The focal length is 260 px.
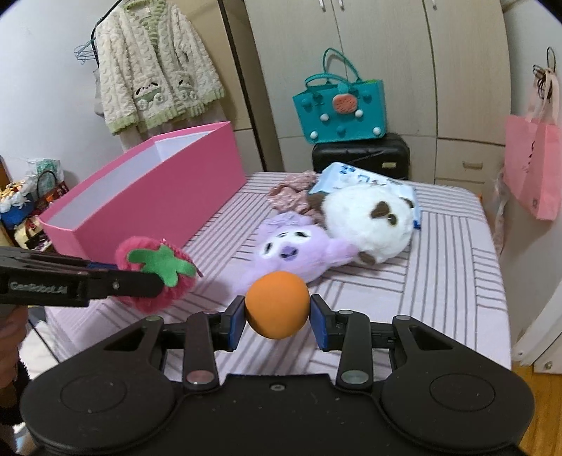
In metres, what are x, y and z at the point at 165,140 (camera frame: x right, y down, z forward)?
(-0.216, -0.203, 0.453)

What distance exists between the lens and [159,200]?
0.28m

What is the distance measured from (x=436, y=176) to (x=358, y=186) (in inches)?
38.70

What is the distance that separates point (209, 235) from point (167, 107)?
89.0 centimetres

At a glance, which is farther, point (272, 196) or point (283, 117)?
point (283, 117)

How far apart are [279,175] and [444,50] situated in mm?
872

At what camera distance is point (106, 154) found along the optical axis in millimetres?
1306

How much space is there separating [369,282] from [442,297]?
2.73 inches

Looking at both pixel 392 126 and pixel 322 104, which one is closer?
pixel 322 104

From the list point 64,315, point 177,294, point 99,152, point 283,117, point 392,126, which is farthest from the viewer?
point 99,152

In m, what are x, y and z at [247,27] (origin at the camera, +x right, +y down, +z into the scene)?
(-0.127, -0.939, 0.842)

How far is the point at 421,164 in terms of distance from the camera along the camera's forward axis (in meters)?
0.96

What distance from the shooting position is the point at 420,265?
227 millimetres

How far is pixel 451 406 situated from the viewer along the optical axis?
40 mm

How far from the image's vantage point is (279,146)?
116.0cm

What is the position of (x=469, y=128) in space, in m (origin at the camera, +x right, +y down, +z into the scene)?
(0.771, -0.463, 0.762)

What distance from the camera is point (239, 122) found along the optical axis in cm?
126.7

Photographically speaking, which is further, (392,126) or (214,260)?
(392,126)

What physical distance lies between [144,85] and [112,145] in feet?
2.31

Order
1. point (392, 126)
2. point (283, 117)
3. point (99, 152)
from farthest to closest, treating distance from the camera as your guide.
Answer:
point (99, 152) → point (283, 117) → point (392, 126)

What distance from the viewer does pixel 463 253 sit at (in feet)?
0.73

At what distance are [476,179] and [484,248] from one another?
0.97m

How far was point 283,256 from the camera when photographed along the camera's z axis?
225 mm
